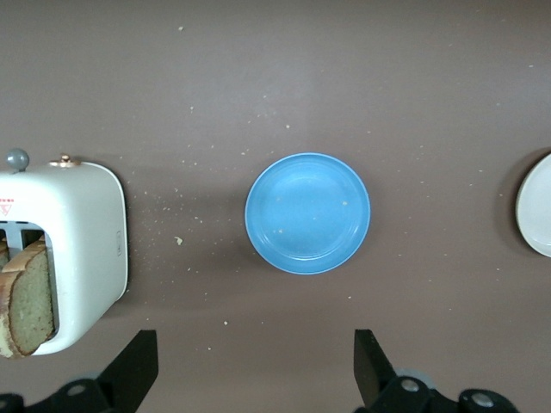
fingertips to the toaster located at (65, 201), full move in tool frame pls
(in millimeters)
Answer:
232 millimetres left, 53 millimetres up, 218 millimetres forward
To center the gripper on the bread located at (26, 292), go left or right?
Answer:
left
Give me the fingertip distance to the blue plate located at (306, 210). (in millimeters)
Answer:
about 390 millimetres
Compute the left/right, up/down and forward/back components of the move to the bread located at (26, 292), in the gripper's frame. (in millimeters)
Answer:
253 millimetres left, 40 millimetres down, 177 millimetres forward
